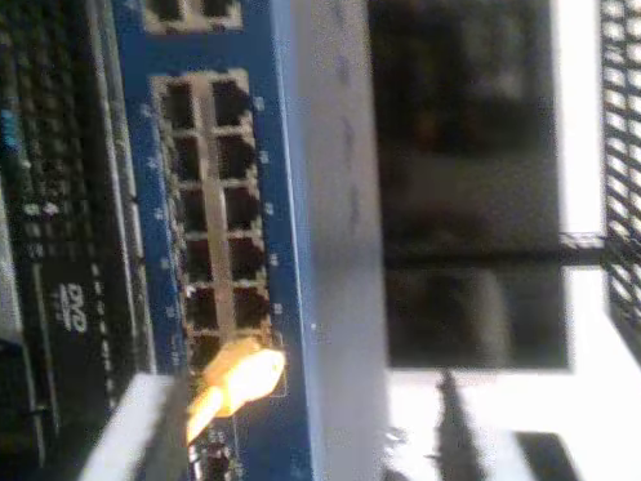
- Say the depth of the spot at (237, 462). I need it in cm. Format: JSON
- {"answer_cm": 23.4}
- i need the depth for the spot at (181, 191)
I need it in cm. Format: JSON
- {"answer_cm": 21.8}
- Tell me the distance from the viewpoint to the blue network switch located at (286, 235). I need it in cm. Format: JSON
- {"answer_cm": 21.6}
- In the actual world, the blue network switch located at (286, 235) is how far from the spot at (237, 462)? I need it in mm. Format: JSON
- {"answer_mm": 71}
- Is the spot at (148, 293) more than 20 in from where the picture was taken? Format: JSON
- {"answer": false}
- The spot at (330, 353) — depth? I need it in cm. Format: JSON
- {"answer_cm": 25.6}
